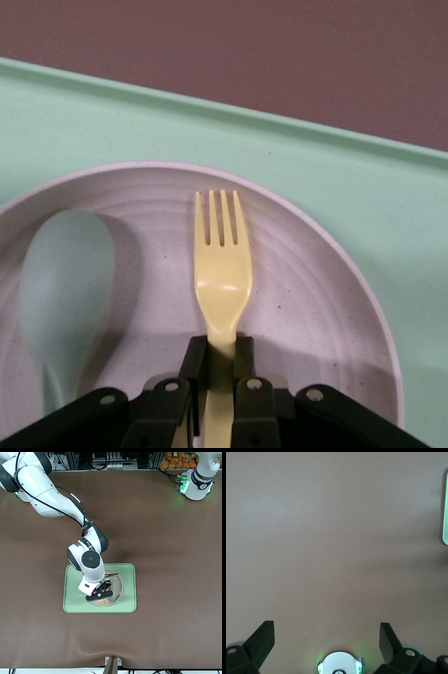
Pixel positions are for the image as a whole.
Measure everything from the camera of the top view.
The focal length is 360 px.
[request] From the spoon at 66,279, how far is the plate at 319,308?
[reply] 4.2in
[request] Give the depth of the spoon at 66,279 relative to the camera.
[reply] 5.7in
[request] How far is the spot at 322,193 from where the picture was taken?
[reply] 6.6in
[request] which one is more distant the spot at 182,380 or the plate at 319,308
[reply] The plate at 319,308
[request] Could you estimate how far the fork at 223,271 is from the camera?
[reply] 6.0in
[request] How much is the distance from the spot at 429,381 to the fork at 223,271?
[reply] 4.4in
[request] How far off is the spot at 424,262 from whoever took this picture?
[reply] 6.5in
